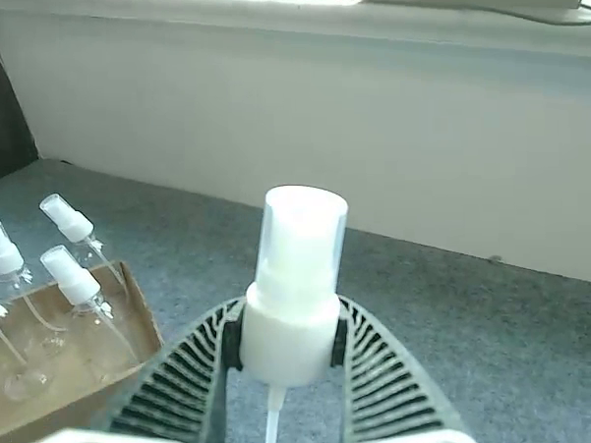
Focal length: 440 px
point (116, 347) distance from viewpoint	39 centimetres
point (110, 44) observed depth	57 centimetres
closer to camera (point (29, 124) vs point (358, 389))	point (358, 389)
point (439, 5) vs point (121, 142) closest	point (439, 5)
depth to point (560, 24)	34 centimetres
